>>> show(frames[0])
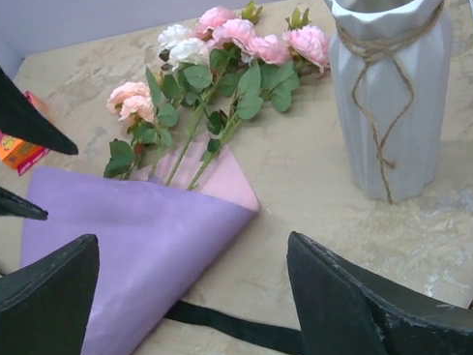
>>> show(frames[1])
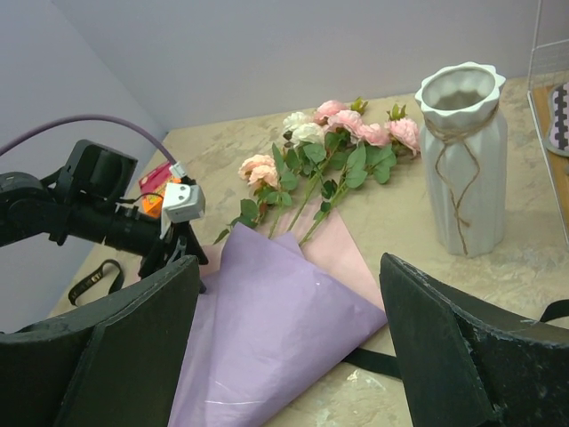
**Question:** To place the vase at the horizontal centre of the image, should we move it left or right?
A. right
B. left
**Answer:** B

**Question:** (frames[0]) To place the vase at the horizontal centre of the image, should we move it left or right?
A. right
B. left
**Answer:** B

